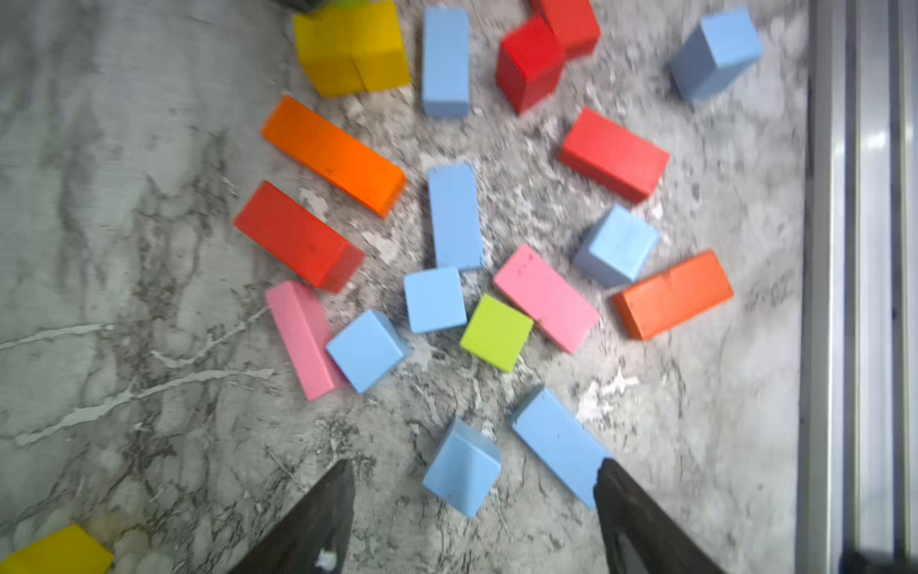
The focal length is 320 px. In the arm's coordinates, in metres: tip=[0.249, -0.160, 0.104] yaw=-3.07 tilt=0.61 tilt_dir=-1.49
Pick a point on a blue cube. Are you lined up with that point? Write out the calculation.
Blue cube: pixel (462, 467)
Going straight down, the gripper lands at: (470, 406)
Offset right in the image ~ -0.004 m
Offset up in the image ~ -0.022 m
Image right, in the arm's axes = (cos(yaw), sin(yaw)) = (cos(-3.07), sin(-3.07)) = (-0.997, -0.072)
Image up, in the arm's axes = (-sin(yaw), cos(yaw)) = (0.072, -0.997)
Move = offset right * image right + offset up * image up = -0.004 * (-0.997, -0.072) + (-0.022) * (0.072, -0.997) = (0.002, 0.022) m
New position = tip + move = (0.249, -0.160) + (0.002, 0.022) = (0.251, -0.138) m
Length of the move = sqrt(0.002**2 + 0.022**2) = 0.022 m
Lined up (within 0.02 m)? 0.022 >= 0.02, so no
